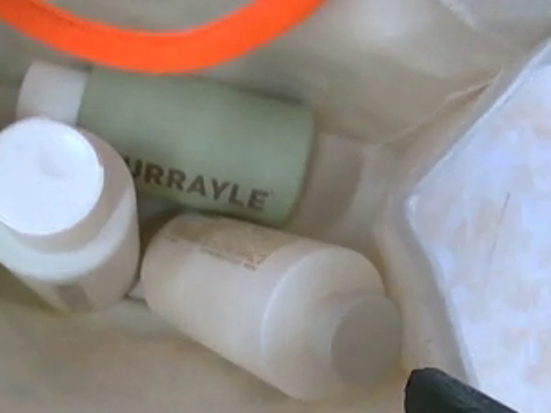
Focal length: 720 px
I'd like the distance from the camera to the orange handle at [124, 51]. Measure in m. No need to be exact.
0.29
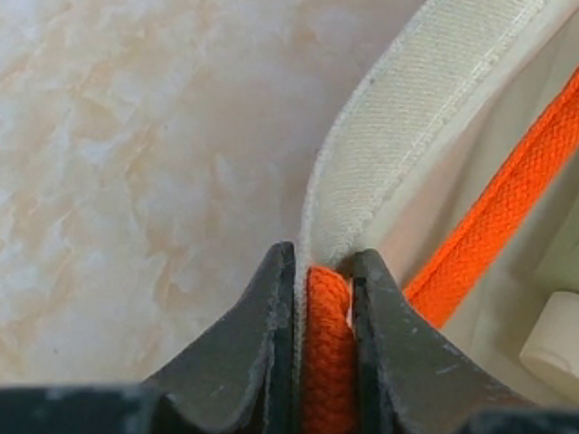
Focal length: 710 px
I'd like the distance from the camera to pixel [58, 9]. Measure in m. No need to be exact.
0.37
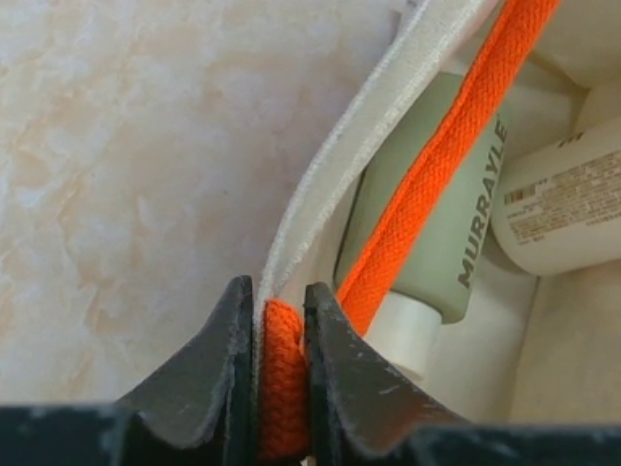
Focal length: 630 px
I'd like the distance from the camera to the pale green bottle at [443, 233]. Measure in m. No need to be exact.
0.31
